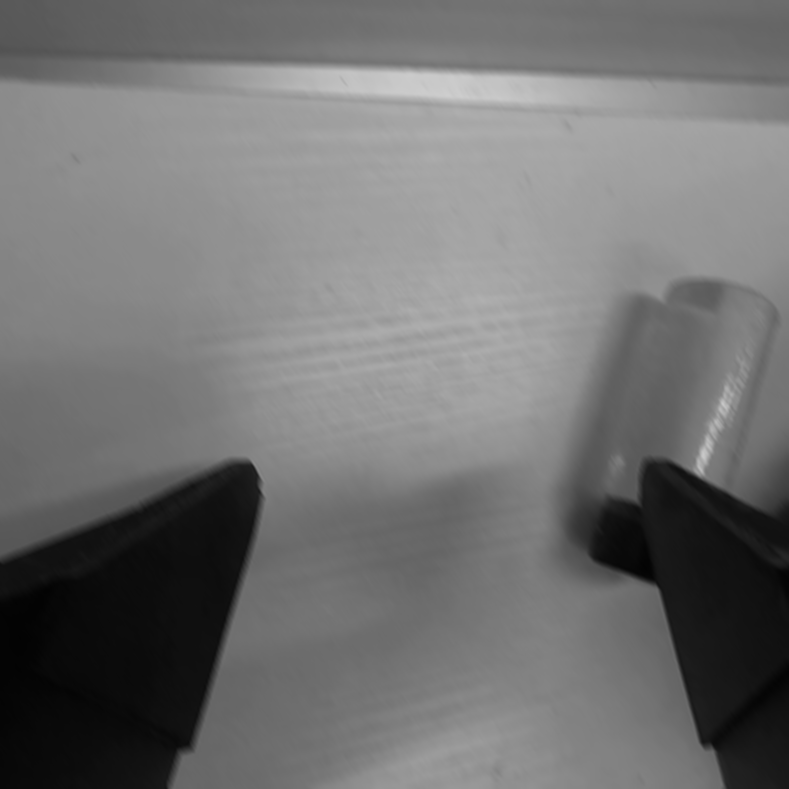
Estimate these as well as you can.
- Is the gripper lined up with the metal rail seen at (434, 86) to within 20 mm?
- Nope
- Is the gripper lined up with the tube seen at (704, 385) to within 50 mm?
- Nope
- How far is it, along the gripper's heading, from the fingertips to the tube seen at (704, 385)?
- ~33 mm
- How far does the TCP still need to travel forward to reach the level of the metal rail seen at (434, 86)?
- ~110 mm
